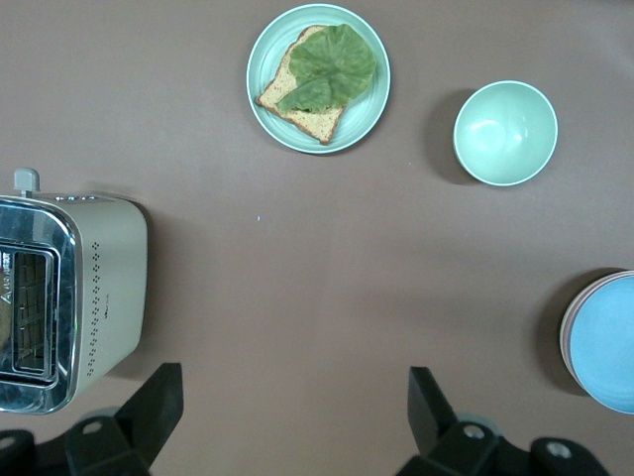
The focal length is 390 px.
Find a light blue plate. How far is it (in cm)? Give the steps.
Location: (362, 114)
Endpoints: (247, 78), (389, 78)
Size in the image = 389 − 247 = 142 px
Physical size ≈ 19.9 cm
Distance = focal length × physical size ÷ size in the image = 390 × 19.9 ÷ 142 = 54.7 cm
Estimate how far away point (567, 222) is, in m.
0.56
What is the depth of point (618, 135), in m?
0.54
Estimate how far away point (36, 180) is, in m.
0.46
